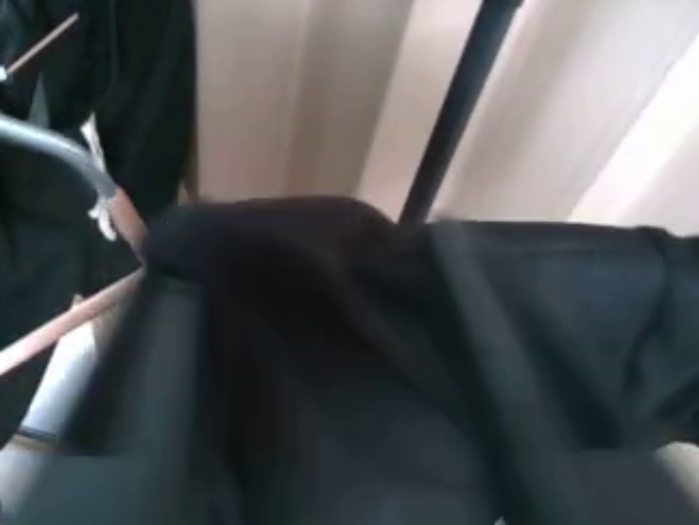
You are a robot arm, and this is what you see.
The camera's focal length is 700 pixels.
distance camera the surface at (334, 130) Roughly 0.827 m.
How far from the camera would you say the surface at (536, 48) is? I'd say 0.681 m.
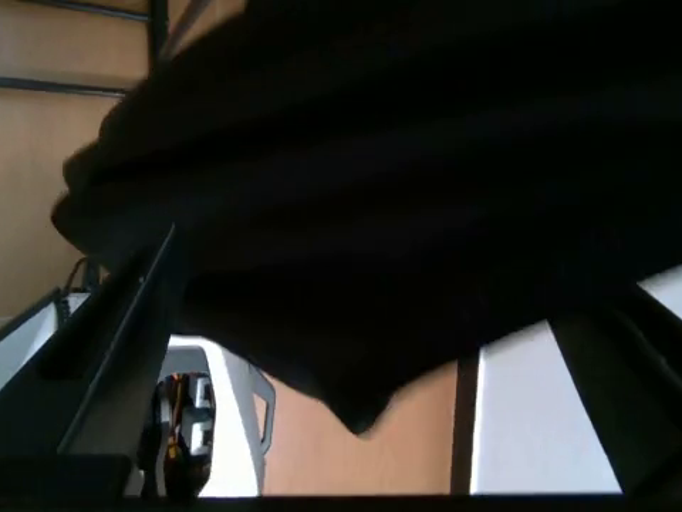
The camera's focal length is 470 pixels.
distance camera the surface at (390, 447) Roughly 1.444 m.
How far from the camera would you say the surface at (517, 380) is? I'd say 1.372 m.
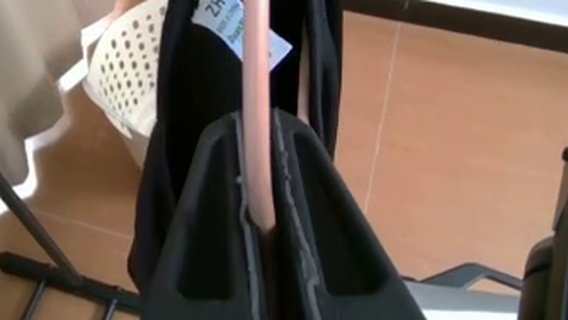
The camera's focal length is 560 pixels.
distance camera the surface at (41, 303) Roughly 1.108 m.
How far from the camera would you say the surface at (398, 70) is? I'd say 1.484 m.
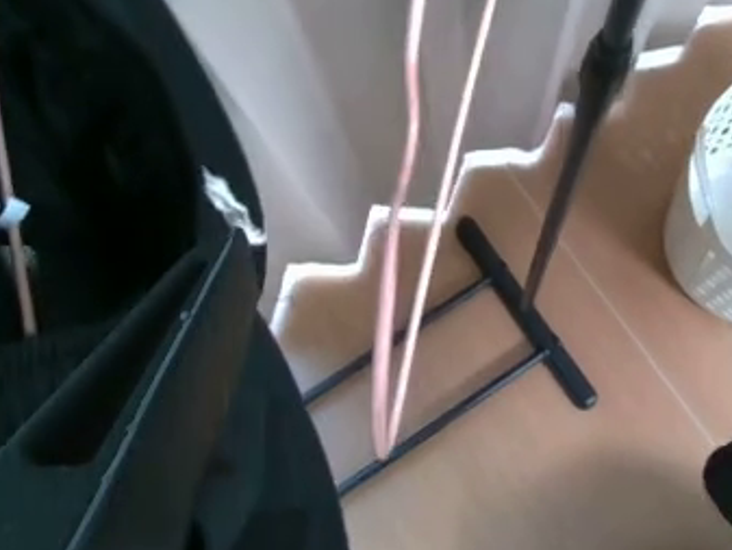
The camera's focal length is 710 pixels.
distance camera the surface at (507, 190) Roughly 1.287 m.
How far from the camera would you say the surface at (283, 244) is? I'd say 1.155 m.
